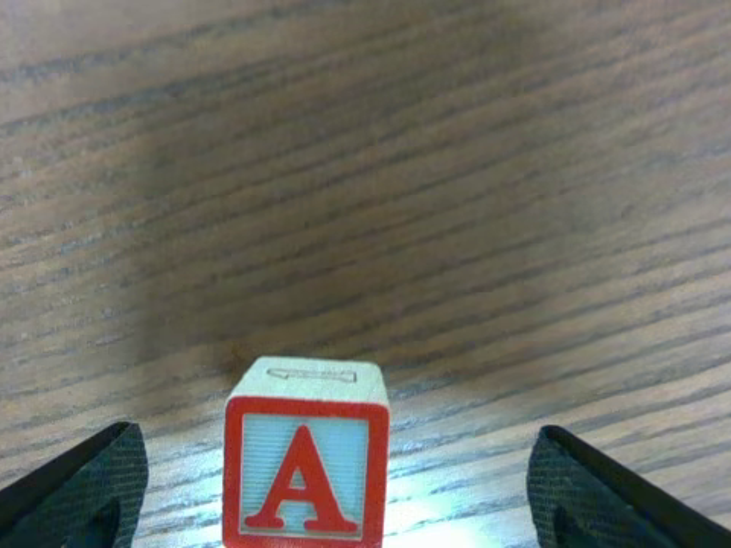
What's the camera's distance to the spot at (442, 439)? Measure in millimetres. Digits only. 122
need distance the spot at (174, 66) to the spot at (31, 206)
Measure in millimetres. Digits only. 48
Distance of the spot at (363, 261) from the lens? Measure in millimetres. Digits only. 118
